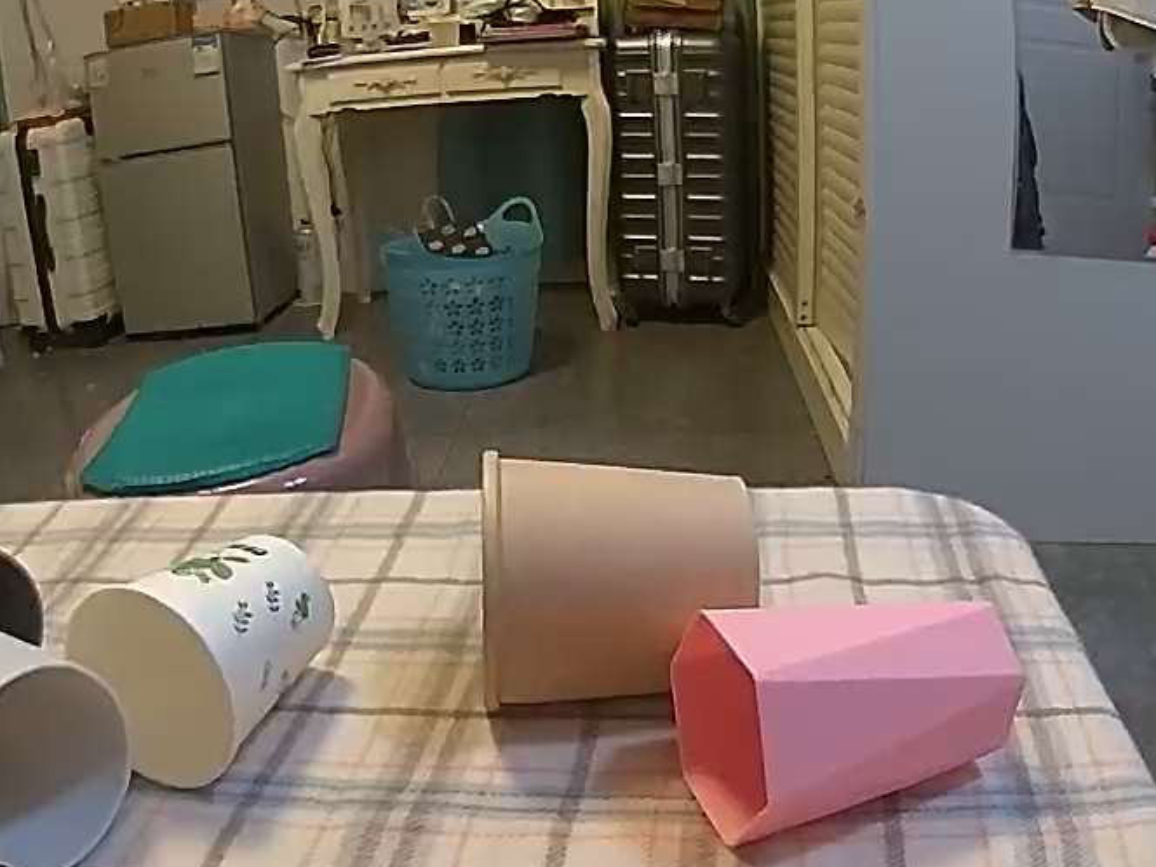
If someone meant to list the plain cup seen at (603,564) and the white cup seen at (206,643) from left to right but mistakenly went right to left, which would they name first, the plain cup seen at (603,564) or the white cup seen at (206,643)? the plain cup
Tapping the white cup seen at (206,643) on its right side as the camera sees it: will that move the white cup seen at (206,643) away from the plain cup seen at (603,564)? yes
